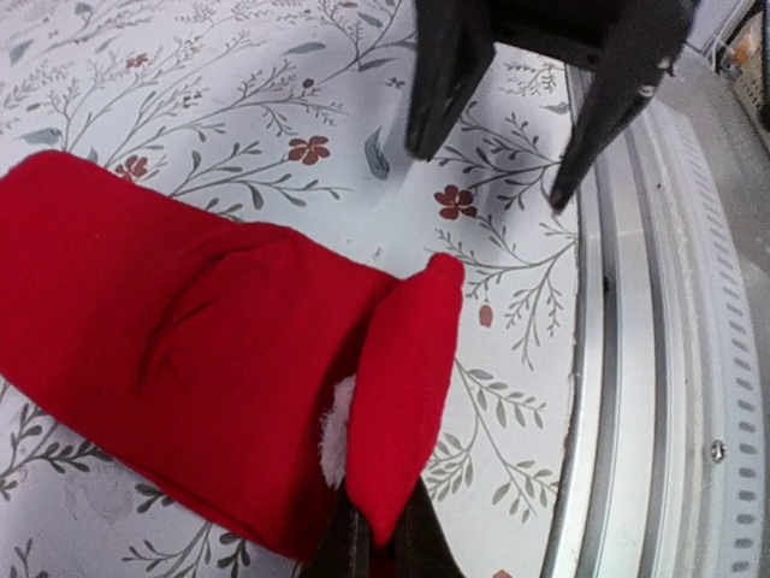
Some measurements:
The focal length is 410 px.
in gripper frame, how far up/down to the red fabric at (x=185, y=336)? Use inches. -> Up 1.1in
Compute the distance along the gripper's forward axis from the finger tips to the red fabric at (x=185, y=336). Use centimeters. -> Roughly 2.6cm
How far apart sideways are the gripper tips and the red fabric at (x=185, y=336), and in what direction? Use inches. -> Left 2.2in
